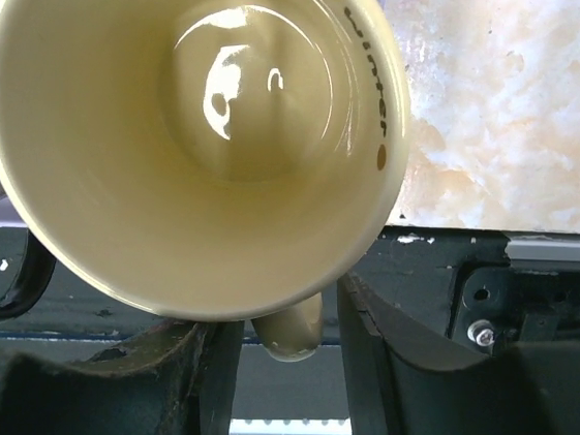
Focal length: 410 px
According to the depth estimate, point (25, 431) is 2.2 inches from the camera.
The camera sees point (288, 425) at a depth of 8.9 inches.
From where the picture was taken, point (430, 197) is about 7.2 inches away.
